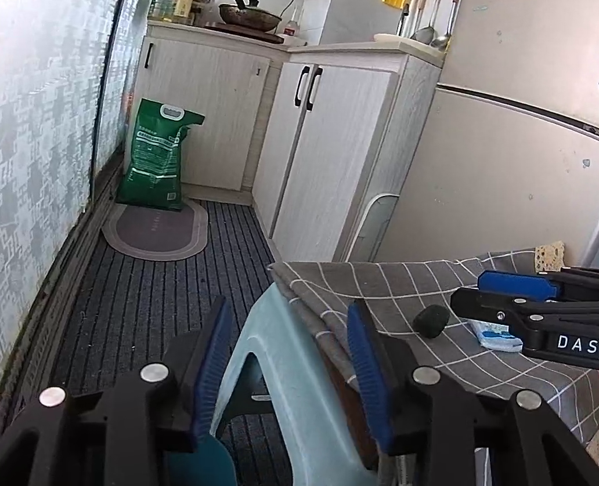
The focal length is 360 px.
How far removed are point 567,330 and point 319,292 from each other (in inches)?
6.49

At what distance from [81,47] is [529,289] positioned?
824mm

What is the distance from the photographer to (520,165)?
16.20 inches

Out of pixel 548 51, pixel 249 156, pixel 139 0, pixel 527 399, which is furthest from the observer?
pixel 249 156

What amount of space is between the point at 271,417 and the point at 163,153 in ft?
3.459

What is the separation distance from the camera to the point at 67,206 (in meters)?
0.723

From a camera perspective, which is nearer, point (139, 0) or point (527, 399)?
point (527, 399)

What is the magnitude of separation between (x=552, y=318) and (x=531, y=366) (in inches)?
6.48

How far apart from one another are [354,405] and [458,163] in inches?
18.19

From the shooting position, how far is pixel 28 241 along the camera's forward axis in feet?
1.620

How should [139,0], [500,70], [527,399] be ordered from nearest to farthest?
[527,399], [500,70], [139,0]

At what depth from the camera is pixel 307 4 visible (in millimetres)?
1558

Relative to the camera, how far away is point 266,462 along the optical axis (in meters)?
0.568

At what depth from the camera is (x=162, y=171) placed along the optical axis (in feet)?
4.258

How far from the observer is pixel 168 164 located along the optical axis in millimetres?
1306

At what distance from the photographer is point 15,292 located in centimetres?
44.4

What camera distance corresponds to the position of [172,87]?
4.171 feet

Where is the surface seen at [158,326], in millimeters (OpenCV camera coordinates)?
(-339, 207, 800)

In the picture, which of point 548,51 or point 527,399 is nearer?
point 527,399

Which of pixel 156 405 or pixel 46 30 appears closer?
pixel 156 405

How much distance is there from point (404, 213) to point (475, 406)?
0.629m

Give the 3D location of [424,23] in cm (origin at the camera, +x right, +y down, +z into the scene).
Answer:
(56.3, -95.3, 128.4)

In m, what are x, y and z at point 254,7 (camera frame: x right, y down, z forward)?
(-0.200, -1.070, 1.365)
